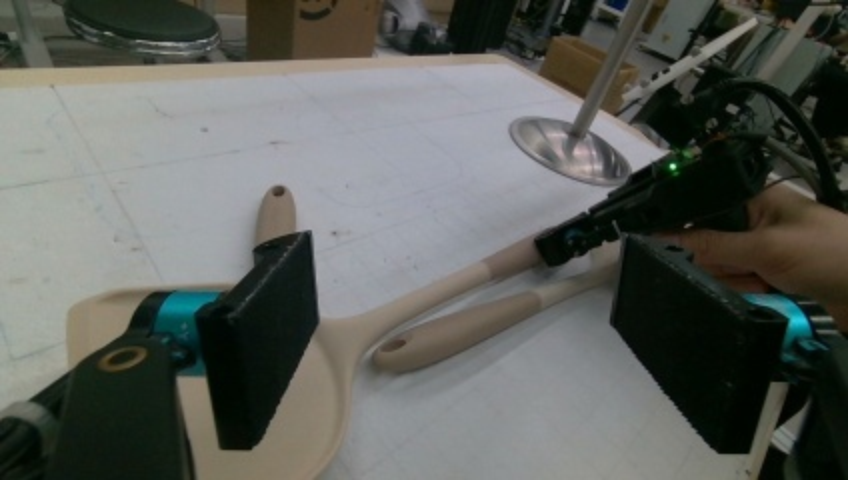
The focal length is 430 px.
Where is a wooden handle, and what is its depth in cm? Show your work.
Position in the image: (279, 217)
Endpoints: (259, 216), (295, 216)
Span in pixels = 295 - 259 = 36 px
Actual span: about 2.1 cm
Distance from the camera = focal length * actual span / span in pixels = 430 * 2.1 / 36 = 25.1 cm
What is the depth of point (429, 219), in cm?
33.0
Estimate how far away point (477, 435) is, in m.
0.206
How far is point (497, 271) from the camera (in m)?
0.292
